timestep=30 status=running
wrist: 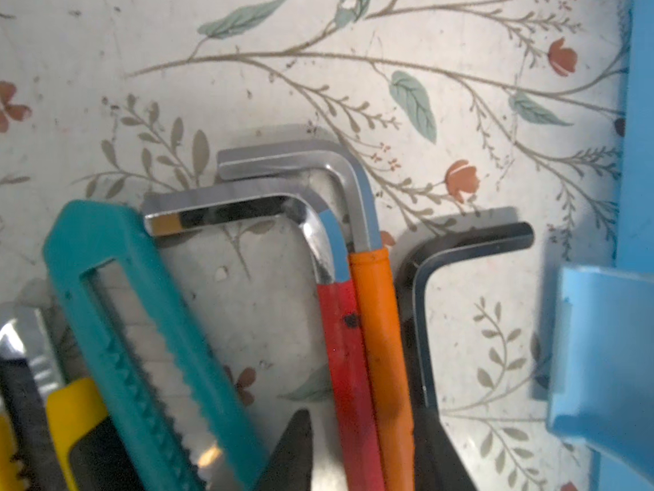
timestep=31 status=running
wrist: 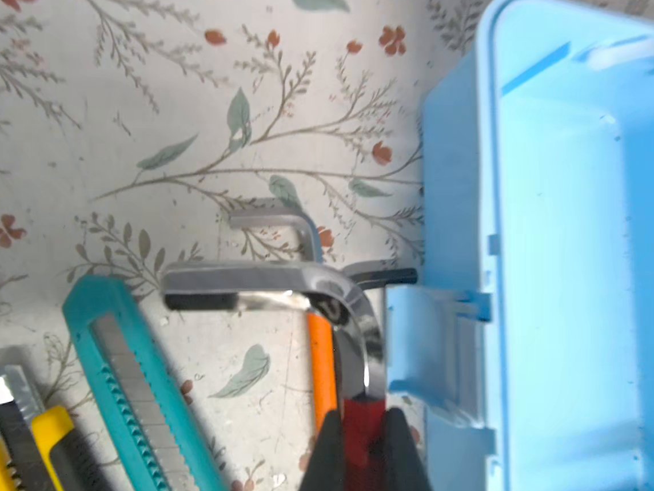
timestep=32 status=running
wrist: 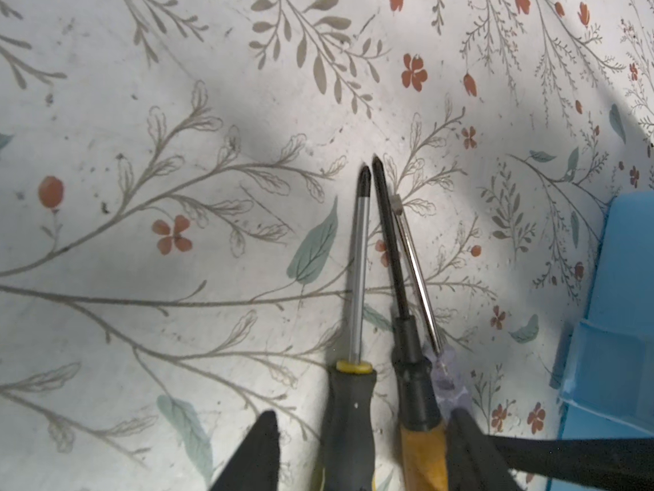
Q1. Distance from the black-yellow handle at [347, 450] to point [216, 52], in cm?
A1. About 13.9 centimetres.

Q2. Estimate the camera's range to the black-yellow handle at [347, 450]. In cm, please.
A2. It's roughly 14.4 centimetres from the lens.

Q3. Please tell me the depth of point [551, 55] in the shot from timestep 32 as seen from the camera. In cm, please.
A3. About 22.8 centimetres from the camera.

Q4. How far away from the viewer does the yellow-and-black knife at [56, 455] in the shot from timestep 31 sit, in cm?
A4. 16.0 centimetres, roughly.

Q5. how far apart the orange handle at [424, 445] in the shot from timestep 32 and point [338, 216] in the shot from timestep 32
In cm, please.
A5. It comes to 9.5 centimetres.

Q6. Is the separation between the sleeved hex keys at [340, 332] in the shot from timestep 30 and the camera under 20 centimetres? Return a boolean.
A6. true

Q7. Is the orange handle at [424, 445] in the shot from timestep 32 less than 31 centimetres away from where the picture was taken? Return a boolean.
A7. true

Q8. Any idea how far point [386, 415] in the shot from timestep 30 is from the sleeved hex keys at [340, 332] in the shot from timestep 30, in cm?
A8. The distance is about 2.5 centimetres.

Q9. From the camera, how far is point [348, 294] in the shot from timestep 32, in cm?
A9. It's roughly 16.1 centimetres from the lens.

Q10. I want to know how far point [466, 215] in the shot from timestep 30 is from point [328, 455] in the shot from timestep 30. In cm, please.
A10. Straight line: 7.9 centimetres.

